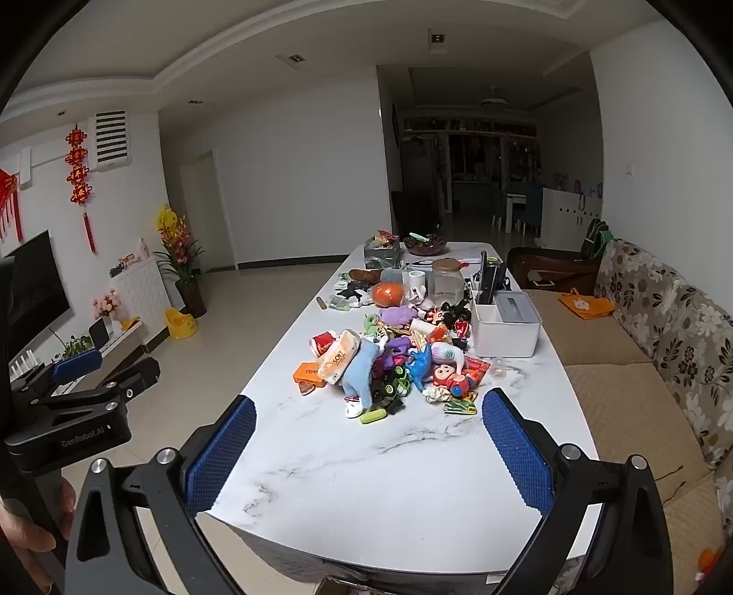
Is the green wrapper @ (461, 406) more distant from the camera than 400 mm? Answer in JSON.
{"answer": true}

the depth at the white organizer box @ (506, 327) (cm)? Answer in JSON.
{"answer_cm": 59.9}

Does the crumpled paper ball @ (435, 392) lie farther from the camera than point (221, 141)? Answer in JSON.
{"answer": false}

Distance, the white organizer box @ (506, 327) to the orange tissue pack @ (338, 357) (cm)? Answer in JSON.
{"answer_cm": 38.6}

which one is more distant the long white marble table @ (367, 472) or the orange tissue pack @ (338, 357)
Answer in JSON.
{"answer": "orange tissue pack"}

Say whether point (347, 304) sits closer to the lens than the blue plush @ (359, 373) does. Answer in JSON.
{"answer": false}

